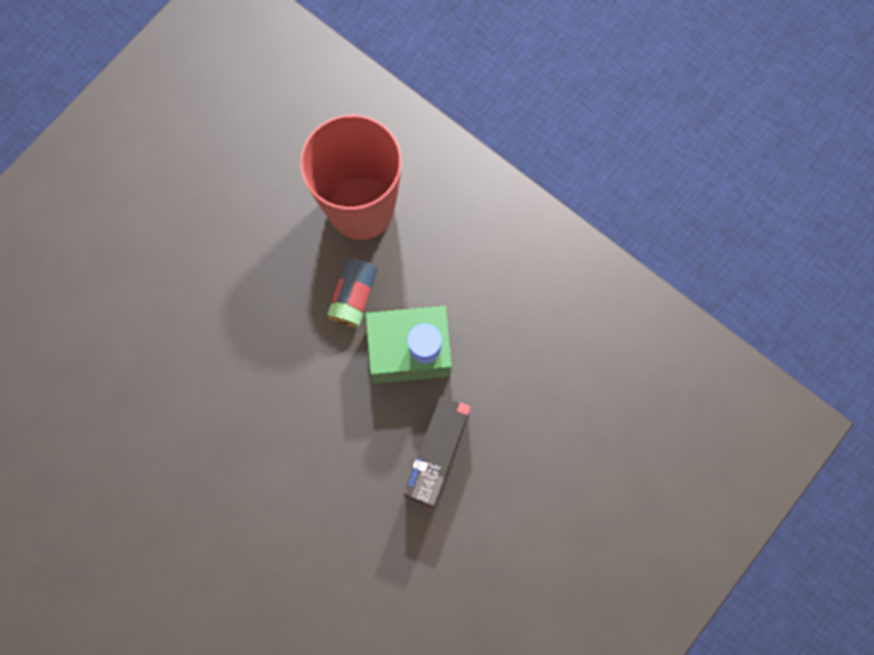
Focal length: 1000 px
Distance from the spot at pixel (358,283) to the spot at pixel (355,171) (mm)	123
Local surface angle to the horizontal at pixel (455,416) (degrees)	0
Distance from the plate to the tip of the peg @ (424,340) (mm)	36
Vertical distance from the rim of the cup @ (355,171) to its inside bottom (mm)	124
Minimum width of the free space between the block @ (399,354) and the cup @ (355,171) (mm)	84
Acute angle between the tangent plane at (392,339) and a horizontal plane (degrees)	0
